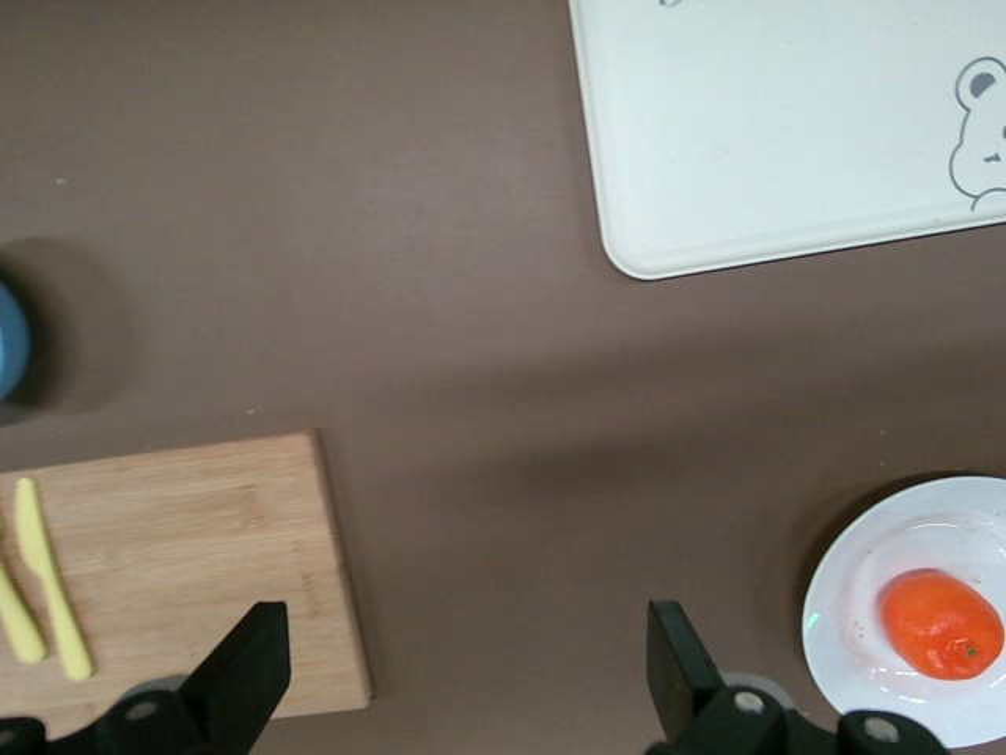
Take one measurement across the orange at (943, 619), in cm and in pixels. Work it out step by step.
Actual span: about 7.1 cm
Edge pixels: (904, 659), (973, 590)
Span in the image = sqrt((973 - 904)^2 + (659 - 590)^2) = 98 px
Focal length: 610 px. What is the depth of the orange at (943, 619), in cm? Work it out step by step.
Depth = focal length * actual span / span in the image = 610 * 7.1 / 98 = 44.2 cm
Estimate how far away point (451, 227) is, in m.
0.446
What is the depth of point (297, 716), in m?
0.516
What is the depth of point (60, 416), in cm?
47.6
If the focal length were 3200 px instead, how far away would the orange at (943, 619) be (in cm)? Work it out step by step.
Depth = focal length * actual span / span in the image = 3200 * 7.1 / 98 = 231.8 cm
